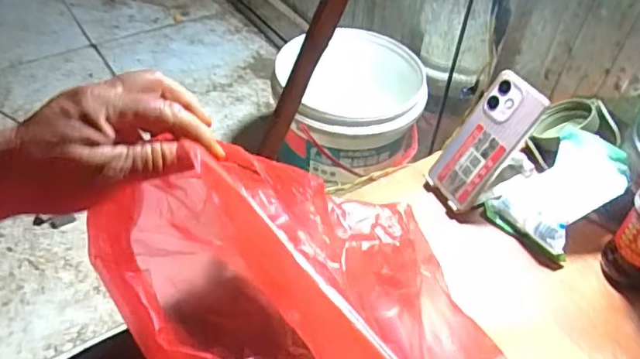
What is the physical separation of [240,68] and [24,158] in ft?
3.187

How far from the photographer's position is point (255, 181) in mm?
358

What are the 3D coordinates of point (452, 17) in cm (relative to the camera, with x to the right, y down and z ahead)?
(20.0, -24.6, 82.3)

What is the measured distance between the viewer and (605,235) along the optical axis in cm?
63.3

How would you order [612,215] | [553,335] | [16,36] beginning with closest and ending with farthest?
[553,335] → [612,215] → [16,36]

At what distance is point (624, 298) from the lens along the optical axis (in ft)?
1.944

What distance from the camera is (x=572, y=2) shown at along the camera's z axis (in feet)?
2.231

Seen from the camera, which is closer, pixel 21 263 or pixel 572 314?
pixel 572 314

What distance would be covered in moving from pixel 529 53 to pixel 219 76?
0.668 m

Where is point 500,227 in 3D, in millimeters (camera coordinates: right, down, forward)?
(218, 57, 653)

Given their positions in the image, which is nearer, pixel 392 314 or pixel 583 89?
pixel 392 314

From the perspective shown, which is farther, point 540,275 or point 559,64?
point 559,64

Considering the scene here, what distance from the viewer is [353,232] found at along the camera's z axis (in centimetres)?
38.5

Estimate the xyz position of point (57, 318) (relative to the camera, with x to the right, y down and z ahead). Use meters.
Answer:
(-0.394, 0.209, 0.816)

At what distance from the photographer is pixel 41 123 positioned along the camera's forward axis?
11.94 inches

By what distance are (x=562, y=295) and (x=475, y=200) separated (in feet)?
0.461

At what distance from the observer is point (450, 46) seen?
0.850 metres

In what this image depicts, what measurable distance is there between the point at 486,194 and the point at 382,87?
11.60 inches

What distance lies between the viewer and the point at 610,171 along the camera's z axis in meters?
0.611

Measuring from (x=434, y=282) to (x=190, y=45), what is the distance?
3.278ft

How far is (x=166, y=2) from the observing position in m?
1.363

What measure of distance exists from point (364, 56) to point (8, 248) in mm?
683

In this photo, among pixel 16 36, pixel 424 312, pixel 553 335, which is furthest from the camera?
pixel 16 36
